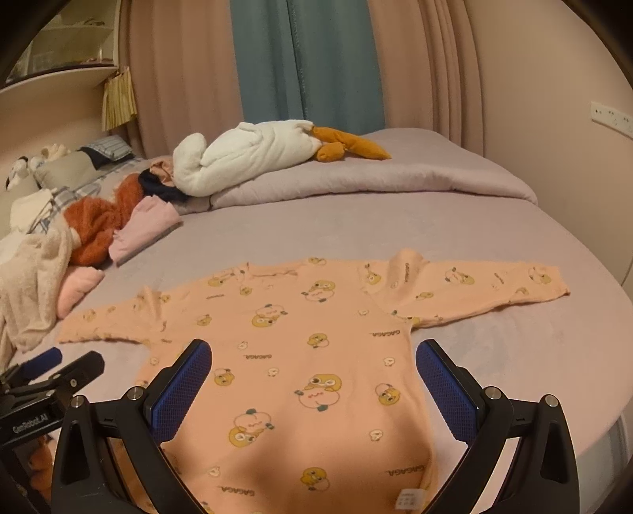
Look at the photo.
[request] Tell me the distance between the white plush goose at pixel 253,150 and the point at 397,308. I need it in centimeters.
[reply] It comes to 63.7 centimeters.
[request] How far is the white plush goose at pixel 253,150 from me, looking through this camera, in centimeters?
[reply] Roughly 67.4 centimeters.
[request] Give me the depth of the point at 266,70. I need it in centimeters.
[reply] 102.8 centimeters, roughly.
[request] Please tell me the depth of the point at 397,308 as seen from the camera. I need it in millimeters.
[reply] About 308 millimeters.
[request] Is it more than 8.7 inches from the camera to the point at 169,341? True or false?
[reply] True.
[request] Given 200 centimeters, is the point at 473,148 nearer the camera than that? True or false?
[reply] True.
